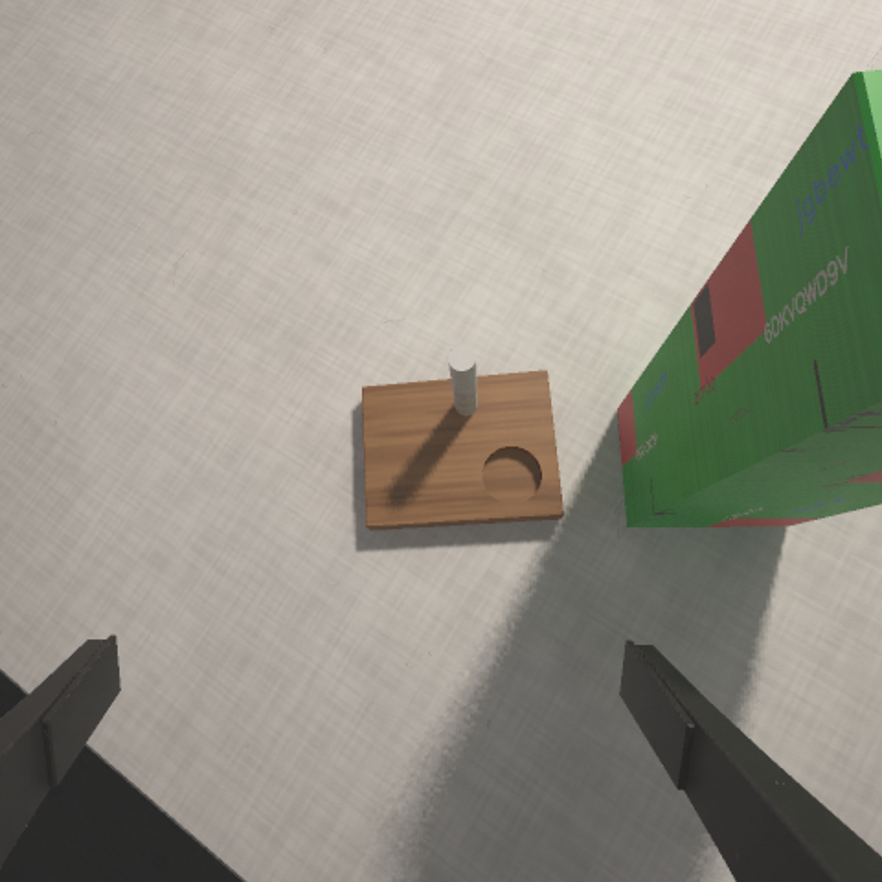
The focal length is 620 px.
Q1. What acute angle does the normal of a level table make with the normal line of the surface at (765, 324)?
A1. Approx. 90 deg

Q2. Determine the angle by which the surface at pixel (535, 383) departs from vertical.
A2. Approx. 90 deg

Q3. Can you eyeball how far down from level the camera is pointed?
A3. Approx. 75 deg

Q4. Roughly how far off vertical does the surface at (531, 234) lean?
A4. Approx. 90 deg

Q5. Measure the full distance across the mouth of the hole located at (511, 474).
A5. Approx. 0.9 inches

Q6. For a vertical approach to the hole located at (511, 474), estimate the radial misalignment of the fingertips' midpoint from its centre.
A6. Approx. 2.8 inches

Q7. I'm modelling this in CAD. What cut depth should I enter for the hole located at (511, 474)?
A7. Approx. 0.2 inches

